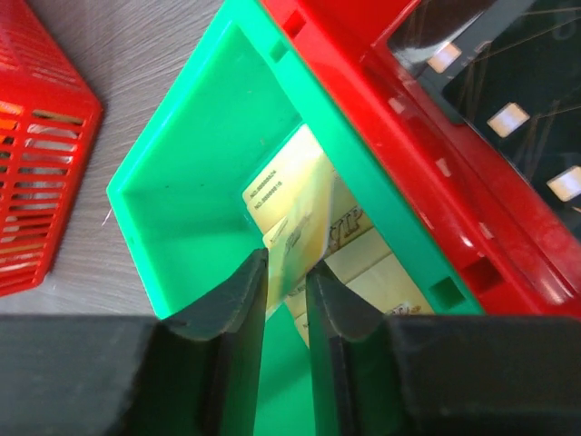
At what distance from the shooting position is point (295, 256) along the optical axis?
0.14m

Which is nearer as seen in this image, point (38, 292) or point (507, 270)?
point (507, 270)

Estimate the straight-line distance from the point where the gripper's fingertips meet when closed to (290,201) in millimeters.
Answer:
56

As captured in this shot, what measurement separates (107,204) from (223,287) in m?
0.29

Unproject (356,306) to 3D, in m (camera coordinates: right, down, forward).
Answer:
(0.016, 0.022, 0.088)

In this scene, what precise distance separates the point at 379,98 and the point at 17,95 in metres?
0.30

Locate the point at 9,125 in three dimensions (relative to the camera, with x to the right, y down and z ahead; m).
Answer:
(-0.228, -0.074, 0.284)

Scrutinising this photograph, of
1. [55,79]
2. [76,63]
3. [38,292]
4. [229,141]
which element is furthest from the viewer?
[38,292]

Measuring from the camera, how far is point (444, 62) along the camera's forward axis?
0.15 m

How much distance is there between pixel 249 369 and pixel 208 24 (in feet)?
0.81

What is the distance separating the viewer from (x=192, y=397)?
0.150ft

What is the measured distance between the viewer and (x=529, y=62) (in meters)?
0.13

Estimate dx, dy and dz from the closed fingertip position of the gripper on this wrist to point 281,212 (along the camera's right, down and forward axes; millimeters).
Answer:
(-3, -21, 54)

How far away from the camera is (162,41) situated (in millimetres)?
282

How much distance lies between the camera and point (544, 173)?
0.13 m

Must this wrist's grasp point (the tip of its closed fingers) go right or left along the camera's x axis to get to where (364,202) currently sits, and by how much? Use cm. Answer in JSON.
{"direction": "right", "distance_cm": 2.3}

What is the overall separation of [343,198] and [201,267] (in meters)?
0.08

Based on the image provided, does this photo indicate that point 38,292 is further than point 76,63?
Yes

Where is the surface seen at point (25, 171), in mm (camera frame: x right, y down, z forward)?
(-240, -42, 317)

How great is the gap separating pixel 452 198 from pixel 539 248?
0.07 m

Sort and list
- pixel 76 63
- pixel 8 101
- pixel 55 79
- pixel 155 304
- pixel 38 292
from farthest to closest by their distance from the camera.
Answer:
1. pixel 38 292
2. pixel 76 63
3. pixel 55 79
4. pixel 8 101
5. pixel 155 304

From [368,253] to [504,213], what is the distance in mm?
60

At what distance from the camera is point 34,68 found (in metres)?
0.30

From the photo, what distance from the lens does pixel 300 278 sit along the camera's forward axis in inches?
5.12

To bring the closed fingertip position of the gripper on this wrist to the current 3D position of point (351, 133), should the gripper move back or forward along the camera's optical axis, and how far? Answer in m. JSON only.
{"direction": "back", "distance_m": 0.048}

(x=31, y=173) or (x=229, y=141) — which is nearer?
(x=229, y=141)

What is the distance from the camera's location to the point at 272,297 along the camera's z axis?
0.452 feet
